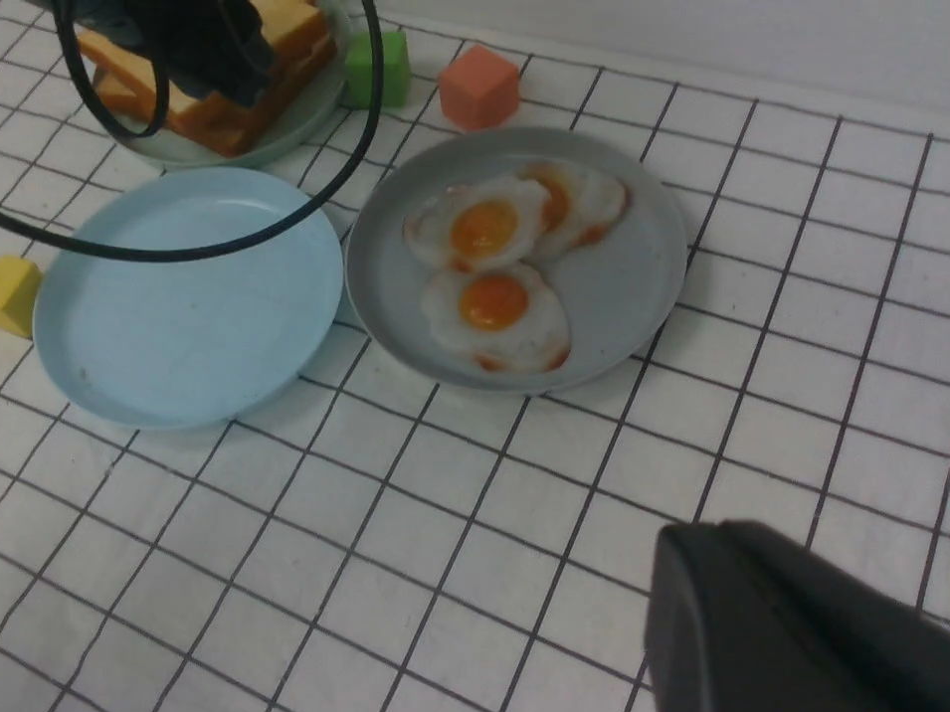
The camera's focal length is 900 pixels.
- If you read the photo like a line of English text, does the light blue plate located at (175, 341) come after or before the middle?
- Before
- If a gripper carried one of them right in front of its camera, which would leave more of the scene visible, the pink cube located at (480, 78) or the grey plate located at (613, 279)?
- The pink cube
